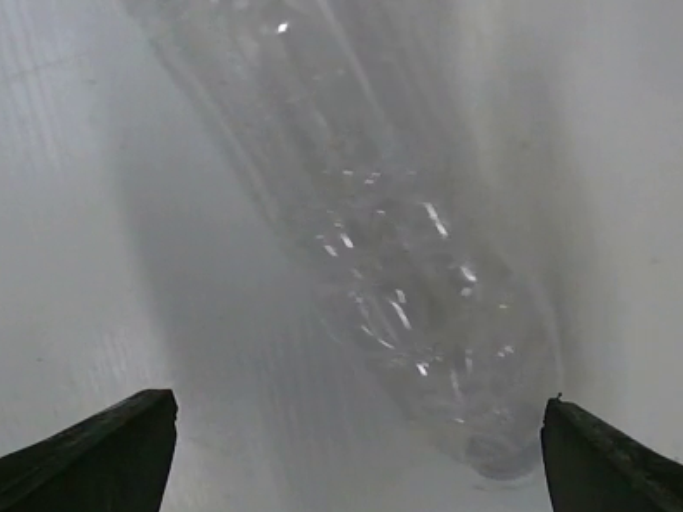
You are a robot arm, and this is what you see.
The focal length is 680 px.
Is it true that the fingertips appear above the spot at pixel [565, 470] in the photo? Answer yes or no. yes
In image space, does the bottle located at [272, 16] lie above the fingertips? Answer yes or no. yes
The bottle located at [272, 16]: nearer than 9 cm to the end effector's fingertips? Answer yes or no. no
